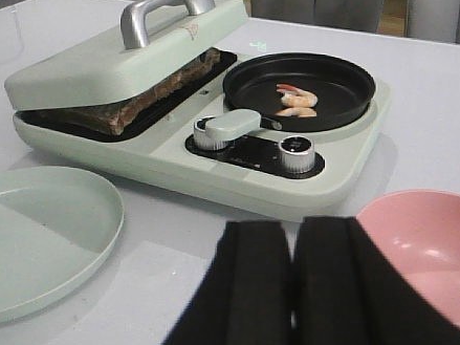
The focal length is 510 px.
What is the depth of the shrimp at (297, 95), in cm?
58.5
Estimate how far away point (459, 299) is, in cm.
39.2
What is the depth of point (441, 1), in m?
1.244
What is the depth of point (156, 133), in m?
0.494
